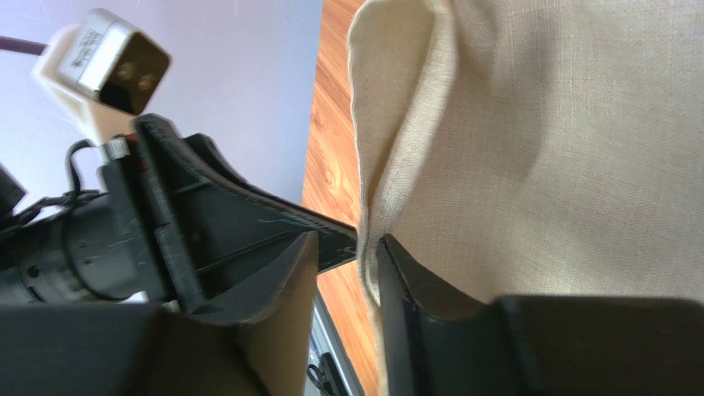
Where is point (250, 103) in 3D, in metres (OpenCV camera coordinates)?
(-0.112, -0.109, 0.411)

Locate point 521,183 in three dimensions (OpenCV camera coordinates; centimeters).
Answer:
(7.3, -0.6, 14.8)

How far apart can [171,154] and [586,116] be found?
172 millimetres

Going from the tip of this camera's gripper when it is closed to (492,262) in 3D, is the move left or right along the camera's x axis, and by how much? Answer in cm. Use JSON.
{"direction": "right", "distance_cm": 6.5}

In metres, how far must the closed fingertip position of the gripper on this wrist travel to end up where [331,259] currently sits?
0.033

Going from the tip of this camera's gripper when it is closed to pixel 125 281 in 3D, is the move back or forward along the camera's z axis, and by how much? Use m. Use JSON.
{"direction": "forward", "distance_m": 0.022}

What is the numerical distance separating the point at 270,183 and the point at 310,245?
0.388m

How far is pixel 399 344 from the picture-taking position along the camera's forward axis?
0.071m

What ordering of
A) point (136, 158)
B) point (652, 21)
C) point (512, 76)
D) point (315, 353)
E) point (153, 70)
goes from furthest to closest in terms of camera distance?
point (315, 353) > point (153, 70) > point (136, 158) > point (512, 76) > point (652, 21)

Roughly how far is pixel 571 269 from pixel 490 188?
4.4 centimetres

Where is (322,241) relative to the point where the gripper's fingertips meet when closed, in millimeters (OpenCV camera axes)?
(-12, 5, 27)

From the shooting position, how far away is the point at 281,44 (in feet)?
1.233

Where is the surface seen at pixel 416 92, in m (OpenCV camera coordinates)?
(0.030, -0.046, 0.155)

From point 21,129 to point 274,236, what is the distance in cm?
36.1

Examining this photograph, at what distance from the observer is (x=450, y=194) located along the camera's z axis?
158 millimetres

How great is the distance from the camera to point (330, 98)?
33.5cm

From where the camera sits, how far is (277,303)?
0.074 metres

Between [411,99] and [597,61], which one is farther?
[411,99]

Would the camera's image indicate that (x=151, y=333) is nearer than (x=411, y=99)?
Yes

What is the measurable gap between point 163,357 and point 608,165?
140 mm

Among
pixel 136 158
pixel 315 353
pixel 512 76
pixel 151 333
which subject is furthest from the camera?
pixel 315 353

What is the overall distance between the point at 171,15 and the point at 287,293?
1.137ft

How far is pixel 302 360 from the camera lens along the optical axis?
9.2 cm

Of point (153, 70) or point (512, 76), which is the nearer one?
point (512, 76)

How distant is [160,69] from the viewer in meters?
0.205

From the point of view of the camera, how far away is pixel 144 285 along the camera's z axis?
16.2 centimetres

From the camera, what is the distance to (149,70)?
198 mm
